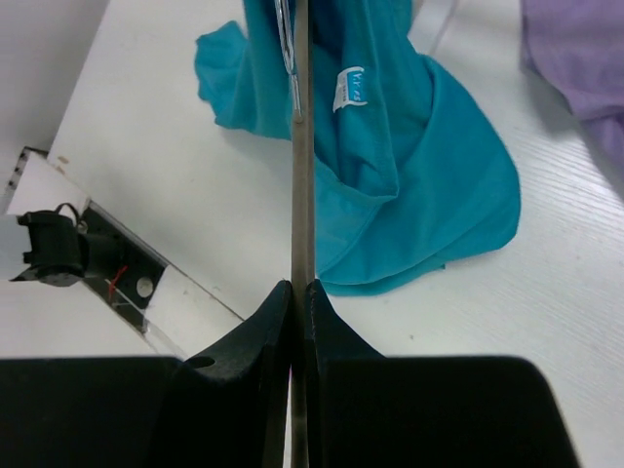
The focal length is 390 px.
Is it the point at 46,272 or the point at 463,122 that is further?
the point at 46,272

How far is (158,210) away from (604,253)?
0.535 m

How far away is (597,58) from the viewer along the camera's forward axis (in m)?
0.316

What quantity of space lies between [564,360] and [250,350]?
36.1 centimetres

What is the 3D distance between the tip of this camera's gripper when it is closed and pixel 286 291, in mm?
21

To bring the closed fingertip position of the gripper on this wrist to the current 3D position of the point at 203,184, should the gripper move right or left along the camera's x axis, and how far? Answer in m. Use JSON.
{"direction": "left", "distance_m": 0.147}

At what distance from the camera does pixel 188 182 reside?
54.1 centimetres

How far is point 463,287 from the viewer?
0.380m

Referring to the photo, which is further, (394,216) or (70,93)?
(70,93)

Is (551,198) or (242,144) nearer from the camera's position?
(551,198)

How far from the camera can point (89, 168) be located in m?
0.636

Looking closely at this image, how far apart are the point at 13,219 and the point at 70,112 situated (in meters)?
0.319

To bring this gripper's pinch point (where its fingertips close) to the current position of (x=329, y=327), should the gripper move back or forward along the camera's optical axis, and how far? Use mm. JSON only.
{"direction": "back", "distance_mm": 53}

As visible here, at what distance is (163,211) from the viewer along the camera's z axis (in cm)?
55.8

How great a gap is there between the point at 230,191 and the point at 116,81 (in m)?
0.311

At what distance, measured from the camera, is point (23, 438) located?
1.18 inches

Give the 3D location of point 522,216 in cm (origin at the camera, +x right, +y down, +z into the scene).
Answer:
(19.7, -1.9, 36.3)

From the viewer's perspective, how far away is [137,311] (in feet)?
1.863

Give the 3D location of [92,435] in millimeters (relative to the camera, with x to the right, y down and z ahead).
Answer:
(-17, 16, 30)

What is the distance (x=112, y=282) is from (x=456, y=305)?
486 millimetres

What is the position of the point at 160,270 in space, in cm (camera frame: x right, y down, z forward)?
(-21.8, 4.8, 54.5)

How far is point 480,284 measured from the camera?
37.3 centimetres

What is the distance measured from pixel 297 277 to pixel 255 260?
0.352 metres

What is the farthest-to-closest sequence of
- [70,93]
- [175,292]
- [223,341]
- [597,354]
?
[70,93] → [175,292] → [597,354] → [223,341]

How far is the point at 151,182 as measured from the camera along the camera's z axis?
57.2 cm

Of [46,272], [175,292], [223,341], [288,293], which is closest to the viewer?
[223,341]

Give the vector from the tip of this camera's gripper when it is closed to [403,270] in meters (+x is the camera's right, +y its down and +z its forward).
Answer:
(0.094, 0.014, 0.233)
